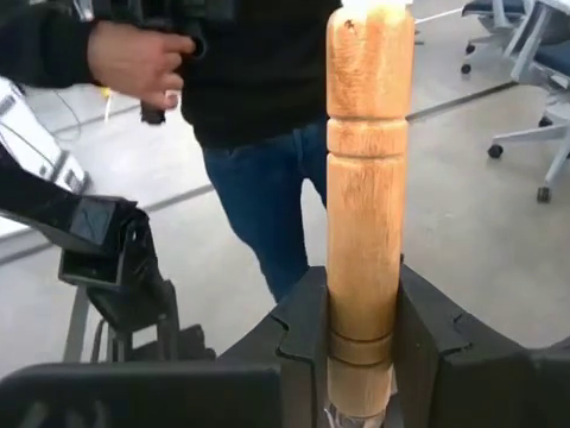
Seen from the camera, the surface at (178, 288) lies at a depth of 5.4 ft.
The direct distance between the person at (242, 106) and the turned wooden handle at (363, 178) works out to 1.8 ft.
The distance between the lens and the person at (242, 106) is 2.0 ft.
